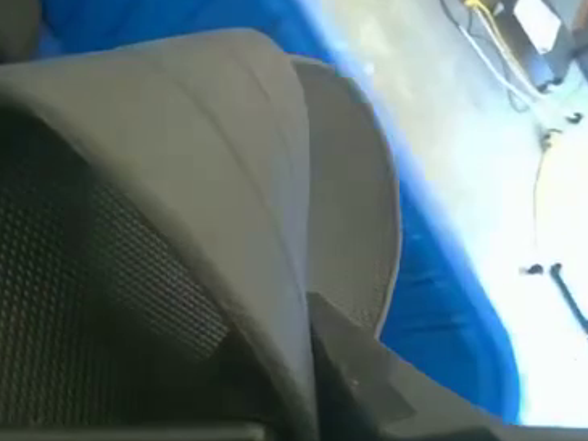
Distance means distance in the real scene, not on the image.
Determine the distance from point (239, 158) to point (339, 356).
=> Roughly 3.7 cm
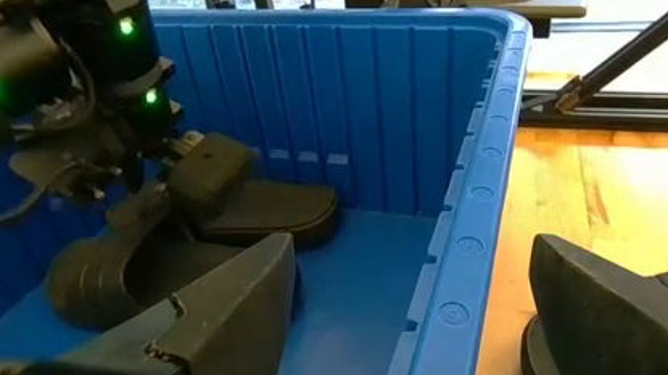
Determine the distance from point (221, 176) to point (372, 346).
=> Roughly 15.8 cm
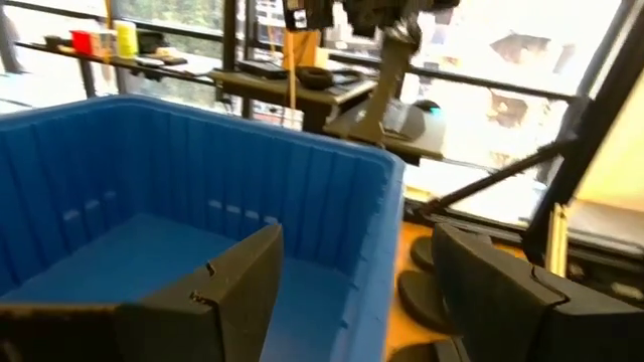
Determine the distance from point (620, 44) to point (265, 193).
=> Roughly 55.3 cm
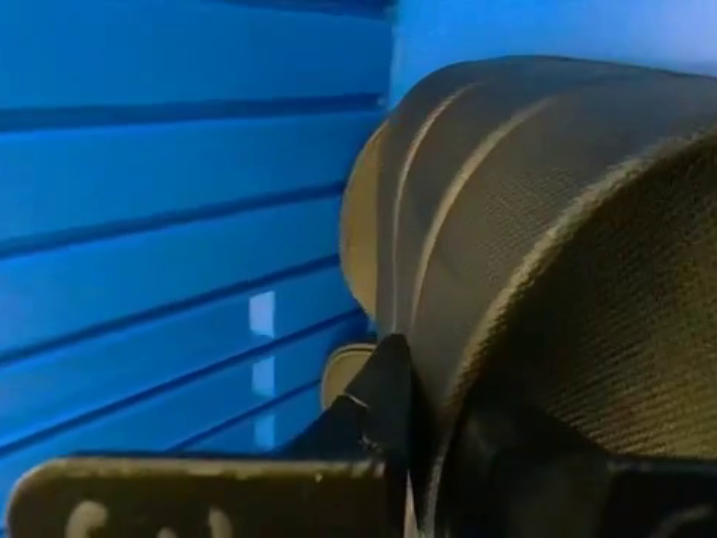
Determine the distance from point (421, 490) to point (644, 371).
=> Roughly 7.3 cm
